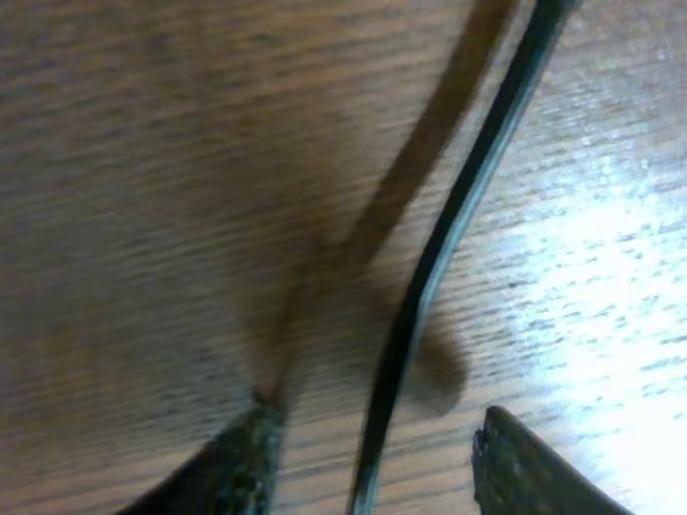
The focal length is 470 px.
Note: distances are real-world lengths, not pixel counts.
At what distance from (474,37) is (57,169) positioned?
0.208 ft

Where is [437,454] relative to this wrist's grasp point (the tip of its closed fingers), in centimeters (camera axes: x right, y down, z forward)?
(1.5, 1.2, 1.5)

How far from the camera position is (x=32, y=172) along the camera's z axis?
7.1cm

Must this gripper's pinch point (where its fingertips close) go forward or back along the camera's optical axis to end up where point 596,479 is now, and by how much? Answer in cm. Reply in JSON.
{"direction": "forward", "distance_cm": 2.6}

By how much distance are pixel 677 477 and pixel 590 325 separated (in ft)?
0.236

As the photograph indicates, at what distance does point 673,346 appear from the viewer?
9.7 centimetres

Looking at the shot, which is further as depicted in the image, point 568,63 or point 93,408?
point 93,408

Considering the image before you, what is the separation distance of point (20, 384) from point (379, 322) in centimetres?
6.8

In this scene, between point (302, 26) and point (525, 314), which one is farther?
point (525, 314)

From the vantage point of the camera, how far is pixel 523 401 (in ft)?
0.335

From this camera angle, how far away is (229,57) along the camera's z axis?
6.4cm

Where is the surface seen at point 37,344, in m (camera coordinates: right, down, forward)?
(-0.054, 0.015, 0.086)

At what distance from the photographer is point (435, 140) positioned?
0.071 metres

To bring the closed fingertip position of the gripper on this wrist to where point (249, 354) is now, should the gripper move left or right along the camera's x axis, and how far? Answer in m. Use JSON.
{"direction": "left", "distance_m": 0.025}

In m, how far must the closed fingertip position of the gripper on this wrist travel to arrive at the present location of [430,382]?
0.014

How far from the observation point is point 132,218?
75mm

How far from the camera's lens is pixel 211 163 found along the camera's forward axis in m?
0.071

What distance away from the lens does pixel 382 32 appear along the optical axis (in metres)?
0.064

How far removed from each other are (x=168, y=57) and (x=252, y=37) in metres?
0.012

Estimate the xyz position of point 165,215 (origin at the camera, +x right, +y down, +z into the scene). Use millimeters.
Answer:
(-28, -7, 75)

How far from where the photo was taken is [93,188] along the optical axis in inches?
2.86

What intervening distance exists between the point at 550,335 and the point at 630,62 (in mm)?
53

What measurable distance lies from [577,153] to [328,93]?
1.63 inches

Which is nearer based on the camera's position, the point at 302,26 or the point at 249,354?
the point at 302,26

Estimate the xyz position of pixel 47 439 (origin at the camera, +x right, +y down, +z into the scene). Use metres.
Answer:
(-0.060, 0.037, 0.098)
